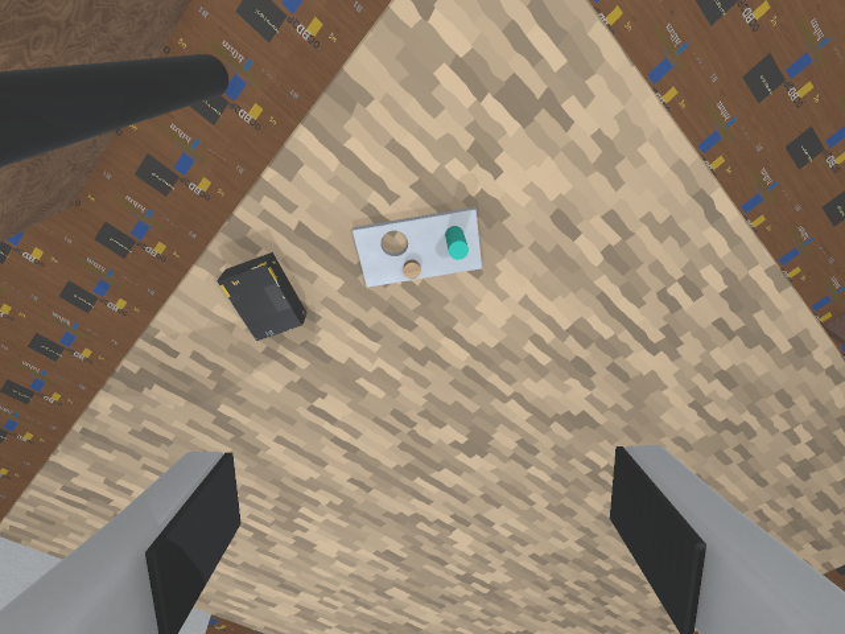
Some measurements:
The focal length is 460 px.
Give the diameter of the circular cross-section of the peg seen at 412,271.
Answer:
About 2 cm
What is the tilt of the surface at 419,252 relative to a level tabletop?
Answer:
About 1 deg
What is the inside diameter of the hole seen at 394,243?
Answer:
About 3 cm
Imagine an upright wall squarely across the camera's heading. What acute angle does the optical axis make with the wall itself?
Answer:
About 31 deg
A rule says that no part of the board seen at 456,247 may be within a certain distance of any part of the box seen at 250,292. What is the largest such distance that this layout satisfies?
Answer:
About 7 cm
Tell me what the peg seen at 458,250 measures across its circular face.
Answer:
About 2 cm
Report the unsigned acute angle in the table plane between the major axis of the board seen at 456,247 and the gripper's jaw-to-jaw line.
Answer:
About 9 deg
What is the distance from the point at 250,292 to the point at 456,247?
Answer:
About 21 cm
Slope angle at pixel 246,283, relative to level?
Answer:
About 0 deg
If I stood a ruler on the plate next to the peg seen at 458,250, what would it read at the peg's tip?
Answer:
About 4 cm
